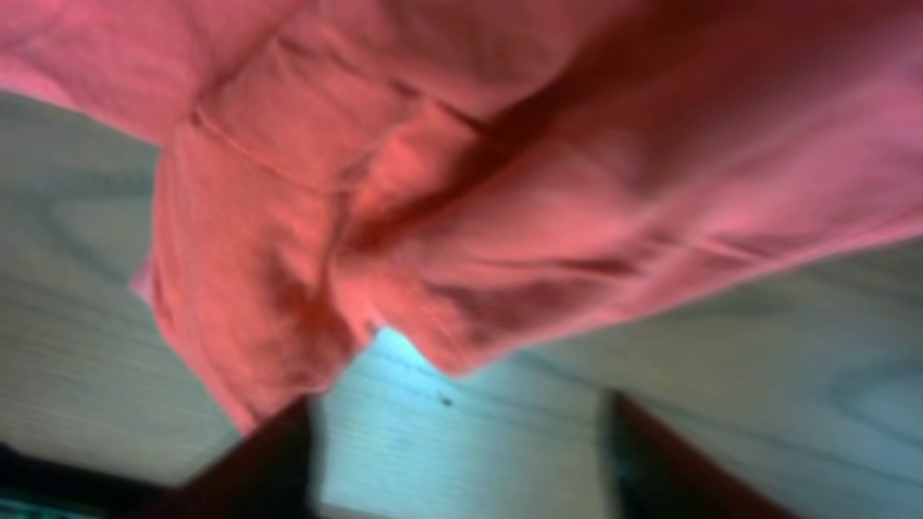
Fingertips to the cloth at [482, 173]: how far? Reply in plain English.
Around 0.090 meters, I'd say.
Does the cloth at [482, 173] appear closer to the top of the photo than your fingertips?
Yes.
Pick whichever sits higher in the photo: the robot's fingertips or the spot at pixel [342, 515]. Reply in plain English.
In the photo, the robot's fingertips appear higher than the spot at pixel [342, 515].
